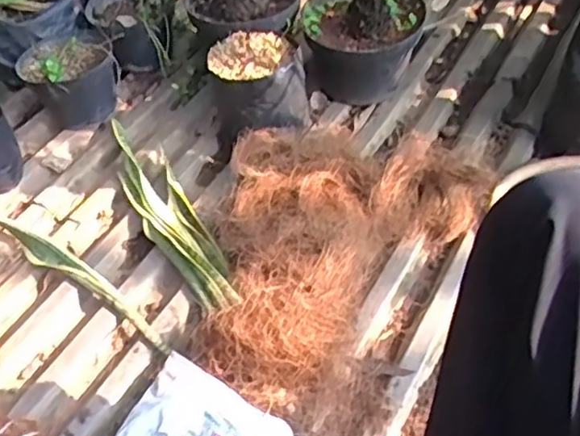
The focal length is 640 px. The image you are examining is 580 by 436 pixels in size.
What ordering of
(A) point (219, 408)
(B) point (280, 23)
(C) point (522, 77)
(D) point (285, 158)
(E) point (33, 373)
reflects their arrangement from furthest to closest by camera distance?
(C) point (522, 77) → (B) point (280, 23) → (D) point (285, 158) → (E) point (33, 373) → (A) point (219, 408)

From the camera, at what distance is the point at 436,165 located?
88.6 centimetres

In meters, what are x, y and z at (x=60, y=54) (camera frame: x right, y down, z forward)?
(-0.410, -0.291, 1.124)

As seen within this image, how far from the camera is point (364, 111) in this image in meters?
1.133

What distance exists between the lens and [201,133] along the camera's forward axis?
110.7 centimetres

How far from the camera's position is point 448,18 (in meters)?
1.368

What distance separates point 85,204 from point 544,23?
997 millimetres

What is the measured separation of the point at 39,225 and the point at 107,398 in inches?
13.78

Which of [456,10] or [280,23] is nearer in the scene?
[280,23]

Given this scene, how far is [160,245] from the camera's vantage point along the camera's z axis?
94.8 centimetres

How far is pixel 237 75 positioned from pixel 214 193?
196 millimetres

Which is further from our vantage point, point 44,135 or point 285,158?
point 44,135

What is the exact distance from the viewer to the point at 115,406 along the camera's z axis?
818 mm

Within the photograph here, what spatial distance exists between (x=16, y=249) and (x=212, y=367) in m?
0.408

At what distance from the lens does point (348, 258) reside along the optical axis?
0.847 m

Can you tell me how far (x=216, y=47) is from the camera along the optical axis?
1.057m

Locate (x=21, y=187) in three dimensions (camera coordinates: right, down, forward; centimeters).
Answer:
(-45.7, -5.1, 107.0)

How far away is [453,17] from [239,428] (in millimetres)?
1006

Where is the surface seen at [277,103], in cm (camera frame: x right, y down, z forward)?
(-2.0, -18.5, 103.2)

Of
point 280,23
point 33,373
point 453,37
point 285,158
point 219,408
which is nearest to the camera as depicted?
point 219,408

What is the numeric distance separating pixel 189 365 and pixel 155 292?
0.505 ft

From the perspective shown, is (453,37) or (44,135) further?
(453,37)

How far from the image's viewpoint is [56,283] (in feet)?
3.097
